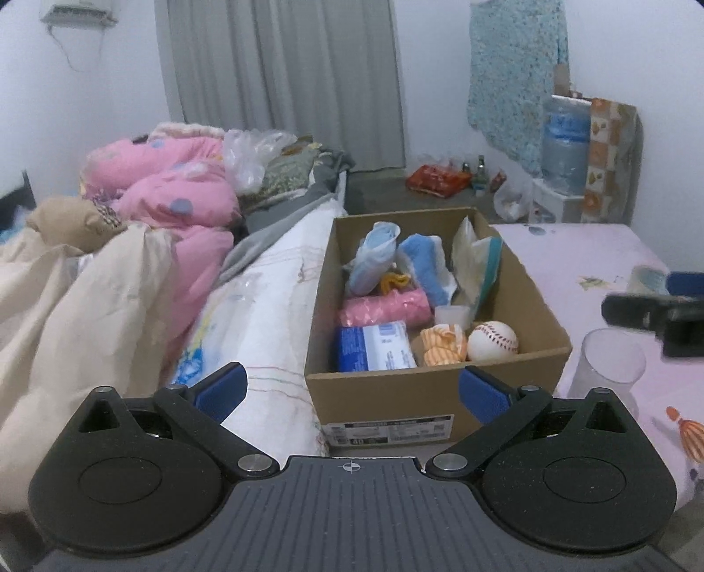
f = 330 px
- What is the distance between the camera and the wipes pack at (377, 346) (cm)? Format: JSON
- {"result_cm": 32.5}
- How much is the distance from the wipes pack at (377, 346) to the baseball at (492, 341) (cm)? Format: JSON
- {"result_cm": 11.8}
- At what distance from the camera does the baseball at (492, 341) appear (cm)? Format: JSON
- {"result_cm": 31.2}
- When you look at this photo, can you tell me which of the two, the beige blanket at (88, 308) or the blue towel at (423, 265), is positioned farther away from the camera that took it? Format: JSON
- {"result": "blue towel"}
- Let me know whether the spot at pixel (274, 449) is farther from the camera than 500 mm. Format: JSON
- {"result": false}
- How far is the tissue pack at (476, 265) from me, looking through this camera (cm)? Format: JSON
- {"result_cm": 38.9}
